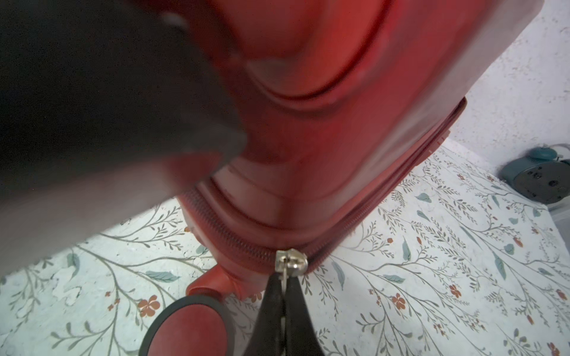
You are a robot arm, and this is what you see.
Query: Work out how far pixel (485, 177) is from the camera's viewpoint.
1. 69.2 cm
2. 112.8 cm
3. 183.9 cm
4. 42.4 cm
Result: 4. 42.4 cm
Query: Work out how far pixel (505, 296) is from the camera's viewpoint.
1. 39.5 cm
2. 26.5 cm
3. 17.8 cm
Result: 2. 26.5 cm
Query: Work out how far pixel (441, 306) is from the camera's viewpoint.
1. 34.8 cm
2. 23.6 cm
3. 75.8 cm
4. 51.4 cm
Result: 2. 23.6 cm
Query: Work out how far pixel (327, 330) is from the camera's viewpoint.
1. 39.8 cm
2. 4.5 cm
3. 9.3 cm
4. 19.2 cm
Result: 4. 19.2 cm
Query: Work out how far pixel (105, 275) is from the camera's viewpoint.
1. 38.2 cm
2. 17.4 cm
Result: 2. 17.4 cm
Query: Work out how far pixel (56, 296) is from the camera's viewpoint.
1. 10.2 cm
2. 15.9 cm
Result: 2. 15.9 cm
